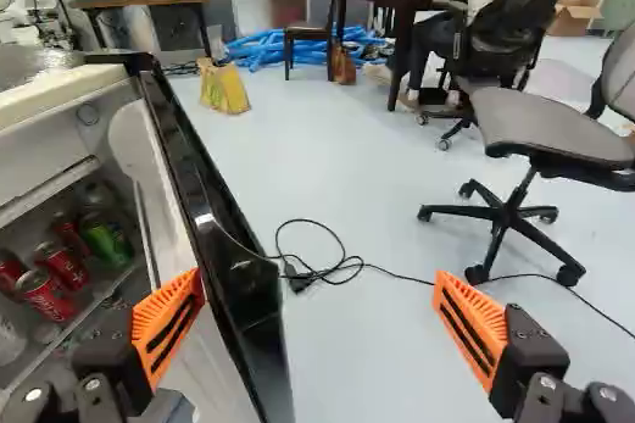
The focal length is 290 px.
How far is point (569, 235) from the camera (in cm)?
133.1
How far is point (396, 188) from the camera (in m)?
1.578
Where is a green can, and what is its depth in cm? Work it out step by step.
Position in the image: (102, 233)
Edge pixels: (88, 213), (124, 265)
Size in pixels = √((124 - 88)² + (265 - 213)²) = 63 px
True size ≈ 13.0 cm
Depth = focal length × true size / size in pixels = 290 × 13.0 / 63 = 59.8 cm
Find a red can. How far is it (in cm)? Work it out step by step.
Position in the image: (40, 288)
Edge pixels: (26, 274), (70, 318)
Size in pixels = √((70 - 26)² + (318 - 274)²) = 62 px
True size ≈ 10.8 cm
Depth = focal length × true size / size in pixels = 290 × 10.8 / 62 = 50.5 cm
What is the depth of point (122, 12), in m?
2.697
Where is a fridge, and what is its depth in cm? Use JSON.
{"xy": [10, 113], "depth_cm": 31.5}
